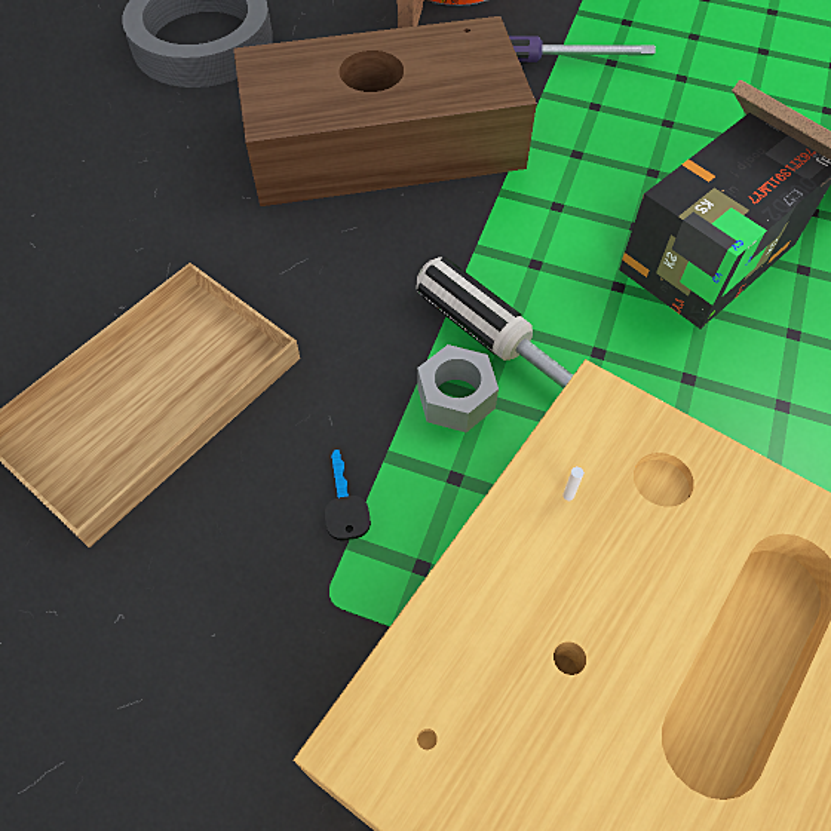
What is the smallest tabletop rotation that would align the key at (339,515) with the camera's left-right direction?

79°

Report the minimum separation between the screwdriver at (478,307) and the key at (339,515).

0.099 meters

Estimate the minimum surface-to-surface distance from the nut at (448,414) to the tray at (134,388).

0.070 meters

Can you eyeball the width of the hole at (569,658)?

0.013 meters

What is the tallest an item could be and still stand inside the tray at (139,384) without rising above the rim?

0.015 meters

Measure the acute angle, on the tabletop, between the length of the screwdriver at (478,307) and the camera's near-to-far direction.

44°

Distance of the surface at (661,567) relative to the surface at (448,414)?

0.139 meters

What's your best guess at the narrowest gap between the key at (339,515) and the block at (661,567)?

0.049 meters

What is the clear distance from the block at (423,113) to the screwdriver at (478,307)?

0.081 meters

